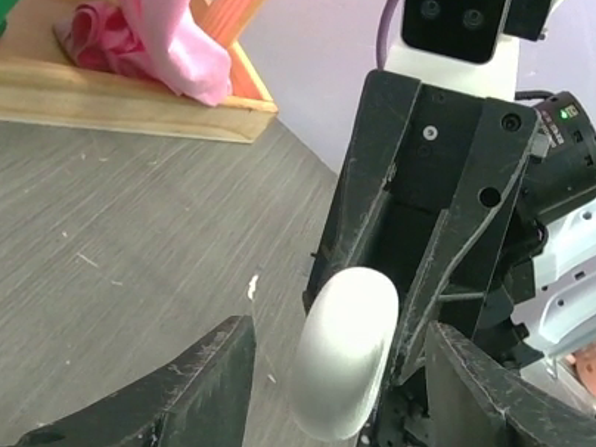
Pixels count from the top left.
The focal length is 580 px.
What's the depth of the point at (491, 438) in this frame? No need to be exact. The distance between the lens and the point at (491, 438) is 3 inches.
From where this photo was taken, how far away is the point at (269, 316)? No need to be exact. The scene depth at the point at (269, 316) is 20 inches.
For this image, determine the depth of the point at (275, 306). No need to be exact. The point at (275, 306) has a depth from the camera of 21 inches.
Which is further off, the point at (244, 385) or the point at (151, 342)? Of the pair the point at (244, 385) and the point at (151, 342), the one farther out is the point at (151, 342).
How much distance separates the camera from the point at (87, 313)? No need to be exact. The photo places the point at (87, 313) at a depth of 16 inches.
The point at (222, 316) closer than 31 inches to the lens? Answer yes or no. Yes
